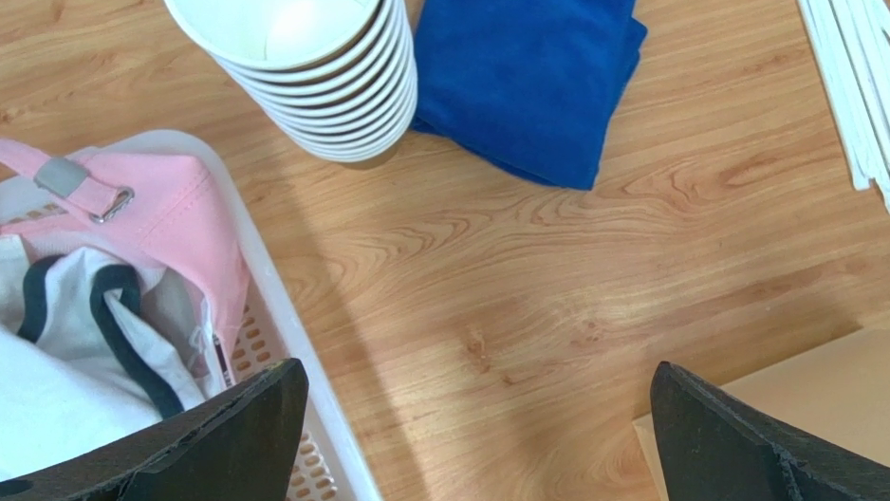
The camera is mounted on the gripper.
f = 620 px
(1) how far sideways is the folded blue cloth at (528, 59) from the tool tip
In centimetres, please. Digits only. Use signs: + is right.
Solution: +3.2
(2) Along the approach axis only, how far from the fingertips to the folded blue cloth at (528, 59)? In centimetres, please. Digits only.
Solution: 34.2
